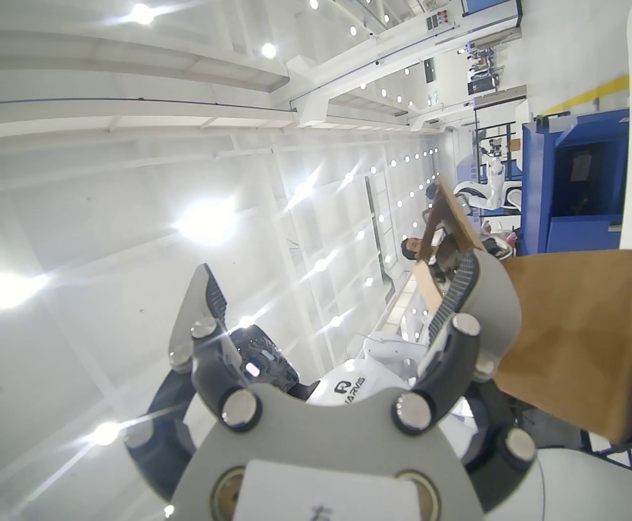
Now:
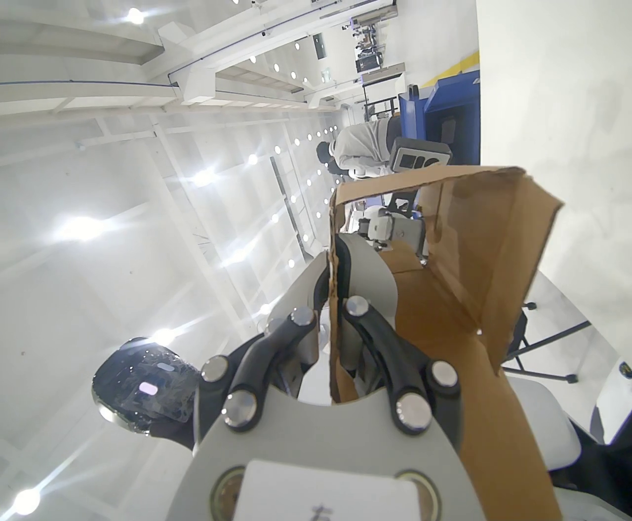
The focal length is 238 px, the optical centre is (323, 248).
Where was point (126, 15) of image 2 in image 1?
[262, 49]
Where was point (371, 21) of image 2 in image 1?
[489, 44]
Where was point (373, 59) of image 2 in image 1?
[488, 81]
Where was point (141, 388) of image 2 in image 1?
[247, 367]
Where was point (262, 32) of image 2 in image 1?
[376, 61]
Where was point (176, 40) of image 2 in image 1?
[300, 71]
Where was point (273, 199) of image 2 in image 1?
[361, 216]
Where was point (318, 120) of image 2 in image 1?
[418, 142]
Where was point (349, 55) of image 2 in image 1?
[461, 78]
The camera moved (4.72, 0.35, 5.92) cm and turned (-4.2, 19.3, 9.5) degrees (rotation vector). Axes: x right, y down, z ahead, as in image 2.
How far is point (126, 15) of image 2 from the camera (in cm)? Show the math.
Same point in image 1: (262, 49)
Lens distortion: too large to triangulate
Estimated depth: about 298.5 cm
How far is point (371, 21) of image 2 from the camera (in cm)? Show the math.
Same point in image 1: (489, 44)
Lens distortion: too large to triangulate
Estimated depth: about 477.4 cm
